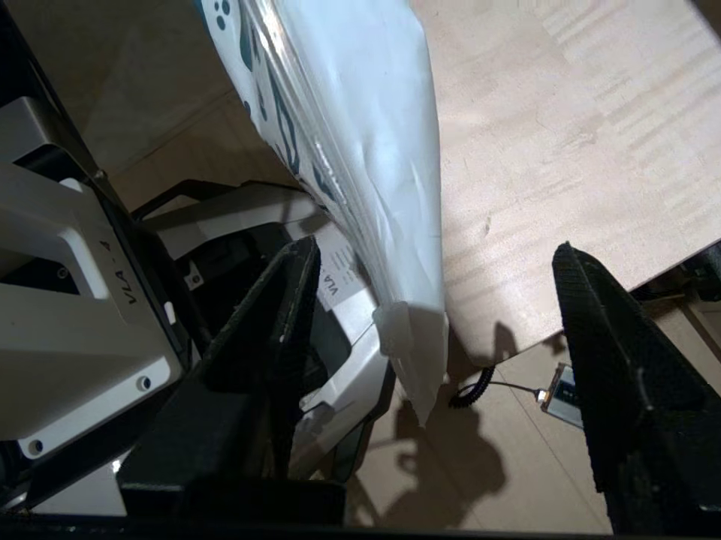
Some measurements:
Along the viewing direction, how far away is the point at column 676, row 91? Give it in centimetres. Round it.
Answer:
26 cm.
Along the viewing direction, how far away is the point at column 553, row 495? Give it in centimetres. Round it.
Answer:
100 cm.
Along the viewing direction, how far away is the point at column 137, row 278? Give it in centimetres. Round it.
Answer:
44 cm.
